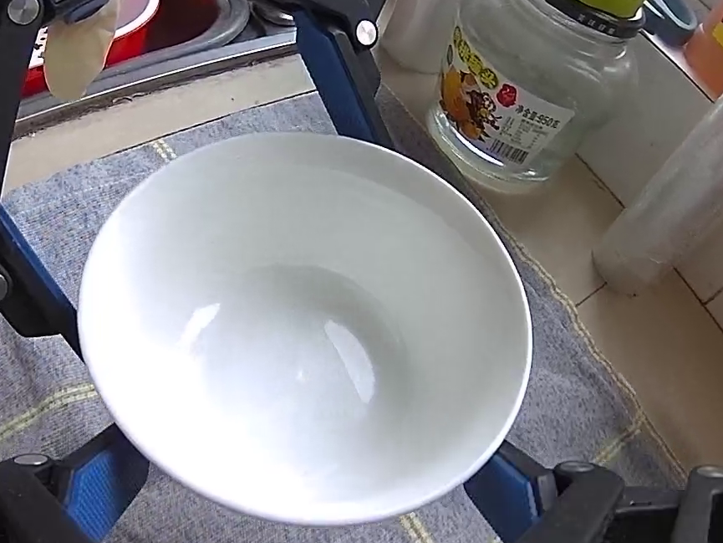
**How much jaw opening does the plain white bowl require?**
The plain white bowl is roughly 10.1 centimeters across.

**what is distance of the plain white bowl to the camera**
From the viewpoint of this photo, the plain white bowl is 16.9 centimeters away.

